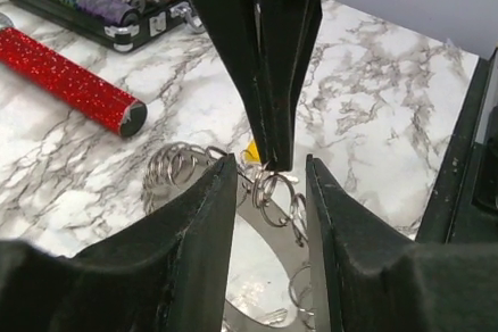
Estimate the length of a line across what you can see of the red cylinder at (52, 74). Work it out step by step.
True size ≈ 3.8 cm
Endpoints: (43, 90), (63, 57)
Size in the image = √((63 - 43)² + (90 - 57)²) = 39 px
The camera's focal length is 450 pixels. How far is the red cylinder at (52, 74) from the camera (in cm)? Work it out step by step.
Distance from the camera = focal length · true size / size in the image = 450 · 3.8 / 39 = 43.8 cm
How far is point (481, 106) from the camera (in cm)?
59.8
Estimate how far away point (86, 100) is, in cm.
42.4
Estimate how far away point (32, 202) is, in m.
0.36
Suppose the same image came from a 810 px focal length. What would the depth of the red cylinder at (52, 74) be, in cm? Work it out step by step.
Distance from the camera = focal length · true size / size in the image = 810 · 3.8 / 39 = 78.9 cm
